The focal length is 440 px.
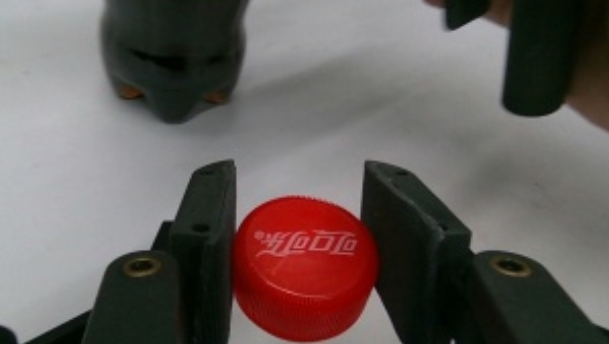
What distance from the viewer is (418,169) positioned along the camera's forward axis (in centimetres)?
22.2

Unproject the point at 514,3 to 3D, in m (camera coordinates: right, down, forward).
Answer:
(0.078, -0.063, 0.175)

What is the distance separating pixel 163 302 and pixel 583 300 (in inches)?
7.70

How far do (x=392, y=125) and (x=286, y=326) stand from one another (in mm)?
169

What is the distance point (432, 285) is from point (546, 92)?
0.456 feet

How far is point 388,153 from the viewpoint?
224mm

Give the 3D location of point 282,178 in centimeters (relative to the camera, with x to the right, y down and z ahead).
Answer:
(-1.0, 0.3, 19.5)

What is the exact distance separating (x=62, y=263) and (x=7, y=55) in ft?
0.39

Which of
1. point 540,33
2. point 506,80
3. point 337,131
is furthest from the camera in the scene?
point 337,131

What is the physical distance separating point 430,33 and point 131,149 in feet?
0.74

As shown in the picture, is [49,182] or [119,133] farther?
[119,133]

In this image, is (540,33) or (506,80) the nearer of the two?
(540,33)

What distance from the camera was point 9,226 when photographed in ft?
0.48

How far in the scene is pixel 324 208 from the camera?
103 mm

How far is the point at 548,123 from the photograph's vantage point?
0.28m

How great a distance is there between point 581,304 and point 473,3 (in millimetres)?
134

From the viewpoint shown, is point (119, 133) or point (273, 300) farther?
point (119, 133)

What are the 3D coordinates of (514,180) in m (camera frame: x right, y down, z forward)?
(0.107, 0.005, 0.236)

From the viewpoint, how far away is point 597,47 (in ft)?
0.58

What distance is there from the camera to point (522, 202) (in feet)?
0.74

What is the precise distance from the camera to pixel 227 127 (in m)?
0.21

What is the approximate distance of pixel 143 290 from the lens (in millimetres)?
65

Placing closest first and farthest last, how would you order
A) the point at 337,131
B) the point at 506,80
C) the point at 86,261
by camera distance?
the point at 86,261, the point at 506,80, the point at 337,131
